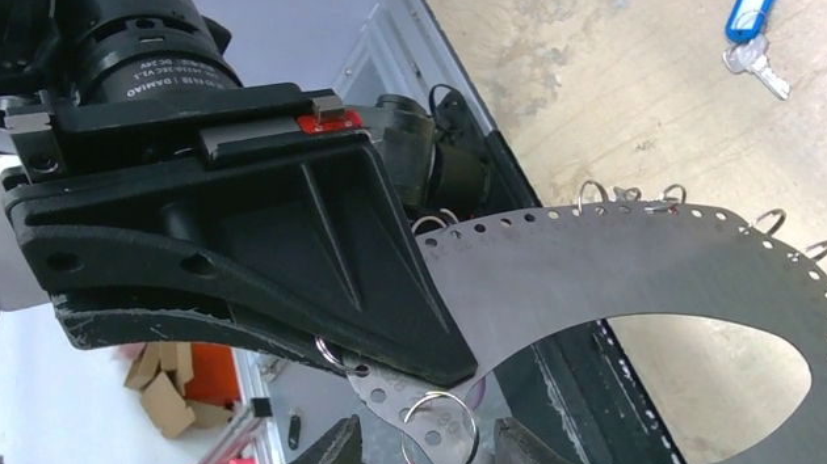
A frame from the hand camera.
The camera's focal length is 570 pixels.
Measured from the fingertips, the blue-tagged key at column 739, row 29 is 33.7 centimetres away.
